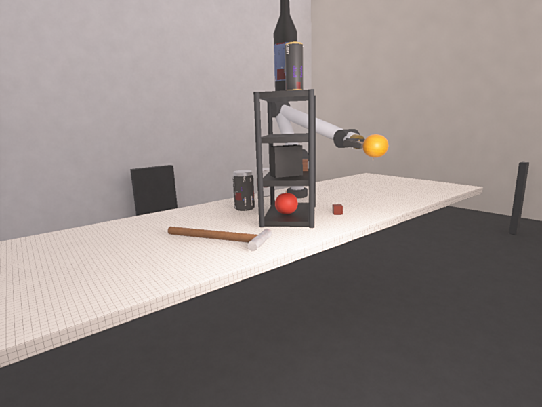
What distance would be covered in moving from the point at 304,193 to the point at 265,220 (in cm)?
41.1

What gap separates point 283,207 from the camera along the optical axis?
1098mm

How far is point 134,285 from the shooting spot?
699mm

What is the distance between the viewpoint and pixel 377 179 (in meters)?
1.811

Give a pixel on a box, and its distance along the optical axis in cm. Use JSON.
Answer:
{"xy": [286, 161], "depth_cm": 107.0}

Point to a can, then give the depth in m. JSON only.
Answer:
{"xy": [294, 66], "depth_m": 0.968}

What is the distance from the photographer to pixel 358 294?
1810mm

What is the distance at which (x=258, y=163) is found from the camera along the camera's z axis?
39.67 inches

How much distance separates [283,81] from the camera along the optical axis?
3.474 feet

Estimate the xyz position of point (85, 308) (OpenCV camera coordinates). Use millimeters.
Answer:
(-343, 194, 619)

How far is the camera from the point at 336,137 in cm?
130.3

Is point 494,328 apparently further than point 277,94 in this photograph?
Yes

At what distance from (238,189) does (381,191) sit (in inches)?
26.72

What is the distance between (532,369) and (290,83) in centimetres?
135.7

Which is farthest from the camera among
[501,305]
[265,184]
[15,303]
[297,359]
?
[501,305]

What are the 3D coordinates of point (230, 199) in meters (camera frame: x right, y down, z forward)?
(-0.177, -0.016, 1.449)

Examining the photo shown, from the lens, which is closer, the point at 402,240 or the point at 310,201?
the point at 310,201

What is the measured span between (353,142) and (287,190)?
0.413 m

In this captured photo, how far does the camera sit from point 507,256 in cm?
222.8

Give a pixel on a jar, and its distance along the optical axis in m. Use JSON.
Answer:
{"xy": [243, 190], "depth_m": 1.234}

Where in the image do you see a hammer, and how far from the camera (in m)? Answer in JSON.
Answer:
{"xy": [224, 235], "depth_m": 0.936}
